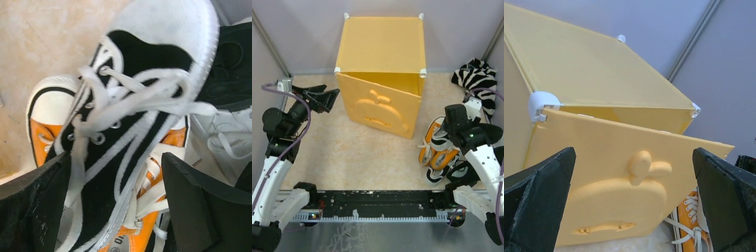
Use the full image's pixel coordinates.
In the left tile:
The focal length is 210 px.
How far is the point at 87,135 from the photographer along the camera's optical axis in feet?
0.44

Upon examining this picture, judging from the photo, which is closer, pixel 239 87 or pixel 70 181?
pixel 70 181

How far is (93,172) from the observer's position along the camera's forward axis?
138mm

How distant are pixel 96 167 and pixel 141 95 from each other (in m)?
0.06

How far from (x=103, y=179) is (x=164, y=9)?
12.7 centimetres

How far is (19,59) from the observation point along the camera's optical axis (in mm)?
340

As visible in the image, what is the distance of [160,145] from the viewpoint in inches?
7.59

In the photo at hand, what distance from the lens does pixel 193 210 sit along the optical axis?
0.09 metres

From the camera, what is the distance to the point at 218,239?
65mm

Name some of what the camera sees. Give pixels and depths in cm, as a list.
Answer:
- black-and-white shoe [132,73]: 14.5 cm

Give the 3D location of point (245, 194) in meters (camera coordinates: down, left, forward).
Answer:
(0.025, -0.044, 0.075)

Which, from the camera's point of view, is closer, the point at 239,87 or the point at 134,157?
the point at 134,157

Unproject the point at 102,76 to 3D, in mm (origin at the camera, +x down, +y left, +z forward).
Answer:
(-35, 17, 148)

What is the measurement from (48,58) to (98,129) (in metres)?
0.26

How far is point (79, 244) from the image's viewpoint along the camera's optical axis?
14.9 centimetres

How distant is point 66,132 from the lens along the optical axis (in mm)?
142

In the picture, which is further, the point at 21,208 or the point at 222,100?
the point at 222,100

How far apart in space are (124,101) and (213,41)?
7.4cm
